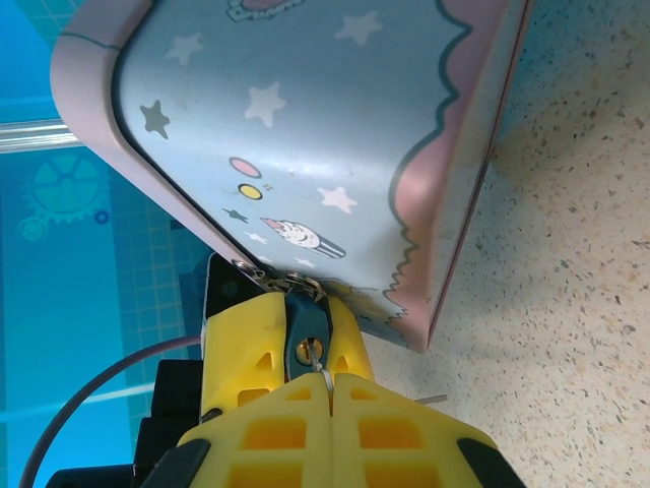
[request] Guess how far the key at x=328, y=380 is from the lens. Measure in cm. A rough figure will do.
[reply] roughly 9 cm
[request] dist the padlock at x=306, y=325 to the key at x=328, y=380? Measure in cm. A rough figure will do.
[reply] roughly 3 cm
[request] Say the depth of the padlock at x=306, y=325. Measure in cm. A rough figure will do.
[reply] roughly 11 cm
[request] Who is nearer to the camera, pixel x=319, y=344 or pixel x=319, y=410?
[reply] pixel x=319, y=410
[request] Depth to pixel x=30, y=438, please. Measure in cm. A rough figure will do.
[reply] roughly 65 cm
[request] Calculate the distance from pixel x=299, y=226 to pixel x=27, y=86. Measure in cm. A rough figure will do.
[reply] roughly 79 cm
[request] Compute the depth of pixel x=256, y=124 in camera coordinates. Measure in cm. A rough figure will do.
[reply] roughly 6 cm
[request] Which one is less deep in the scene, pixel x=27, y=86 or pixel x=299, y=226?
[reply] pixel x=299, y=226
